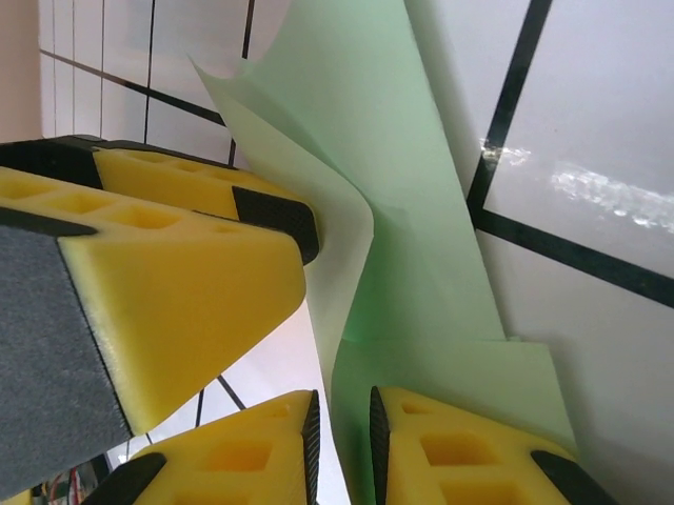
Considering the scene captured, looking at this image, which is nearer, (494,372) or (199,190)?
(494,372)

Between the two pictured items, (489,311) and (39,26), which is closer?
(489,311)

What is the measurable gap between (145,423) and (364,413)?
0.052 metres

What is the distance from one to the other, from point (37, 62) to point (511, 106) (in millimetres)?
638

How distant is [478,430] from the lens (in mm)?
69

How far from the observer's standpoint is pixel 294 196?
113 millimetres

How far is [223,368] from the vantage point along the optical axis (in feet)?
0.247

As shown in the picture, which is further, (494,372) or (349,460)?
(349,460)

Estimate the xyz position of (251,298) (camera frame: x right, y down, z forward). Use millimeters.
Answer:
(-16, 8, 76)

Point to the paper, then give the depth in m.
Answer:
(400, 189), 0.092 m

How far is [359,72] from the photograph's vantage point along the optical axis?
0.326ft

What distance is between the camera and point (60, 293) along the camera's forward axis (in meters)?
0.061

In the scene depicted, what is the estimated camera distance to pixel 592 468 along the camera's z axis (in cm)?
6.8

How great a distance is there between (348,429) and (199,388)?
0.148ft

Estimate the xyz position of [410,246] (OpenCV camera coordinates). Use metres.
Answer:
(0.016, -0.002, 0.091)

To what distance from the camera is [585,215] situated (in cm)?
6.6

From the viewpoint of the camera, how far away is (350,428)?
10.3 cm

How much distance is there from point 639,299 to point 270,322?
0.061m
